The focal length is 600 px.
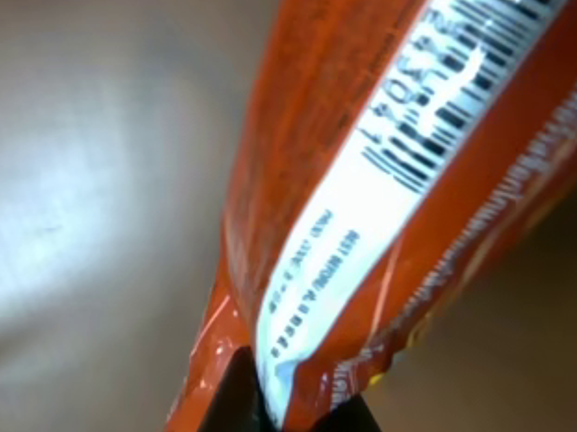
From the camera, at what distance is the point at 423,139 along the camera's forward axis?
0.058 meters

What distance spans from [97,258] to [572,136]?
0.808 ft

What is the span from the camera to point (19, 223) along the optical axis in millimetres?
273

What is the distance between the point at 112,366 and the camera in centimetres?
27.8

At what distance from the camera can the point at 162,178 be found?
10.54 inches

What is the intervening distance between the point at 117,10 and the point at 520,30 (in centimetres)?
24.1

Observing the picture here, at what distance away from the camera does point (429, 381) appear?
27.0 centimetres

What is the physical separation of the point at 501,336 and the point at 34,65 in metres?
0.239

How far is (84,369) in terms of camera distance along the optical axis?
27.9 cm

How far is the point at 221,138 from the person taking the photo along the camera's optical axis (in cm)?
26.4

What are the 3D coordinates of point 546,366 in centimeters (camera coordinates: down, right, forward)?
(6.4, 11.1, 26.6)

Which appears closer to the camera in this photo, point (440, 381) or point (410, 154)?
point (410, 154)

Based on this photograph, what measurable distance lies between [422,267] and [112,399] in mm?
249

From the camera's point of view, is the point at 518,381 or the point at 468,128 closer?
the point at 468,128

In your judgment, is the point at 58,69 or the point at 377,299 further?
the point at 58,69

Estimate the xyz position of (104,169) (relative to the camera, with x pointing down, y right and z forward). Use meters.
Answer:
(-0.021, -0.083, 0.268)

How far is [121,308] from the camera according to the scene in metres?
0.275

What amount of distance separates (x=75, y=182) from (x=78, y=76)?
0.157 feet

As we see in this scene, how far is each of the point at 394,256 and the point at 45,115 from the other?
0.242 m

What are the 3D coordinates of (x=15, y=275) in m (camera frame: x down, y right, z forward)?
(0.027, -0.126, 0.276)

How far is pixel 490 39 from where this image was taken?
0.053 meters
